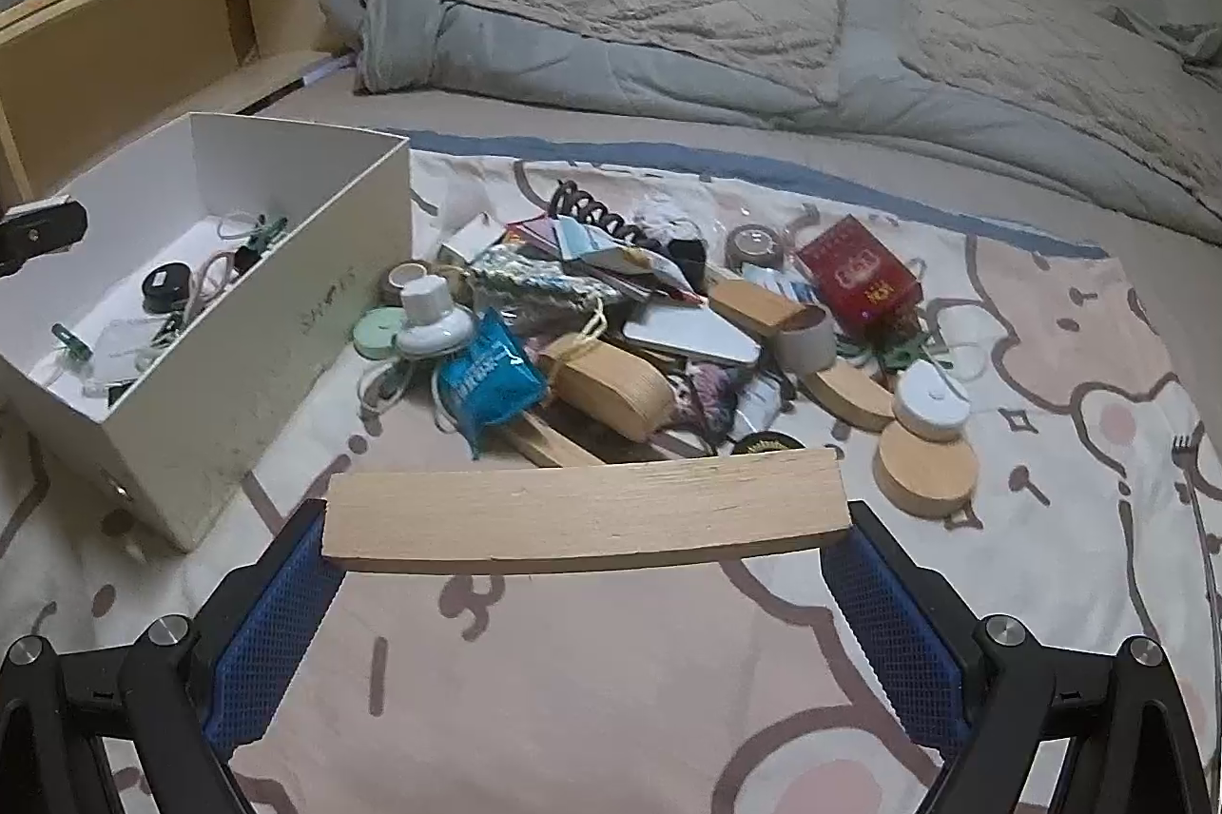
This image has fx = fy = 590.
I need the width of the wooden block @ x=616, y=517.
about 18 mm
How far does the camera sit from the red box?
about 373 mm
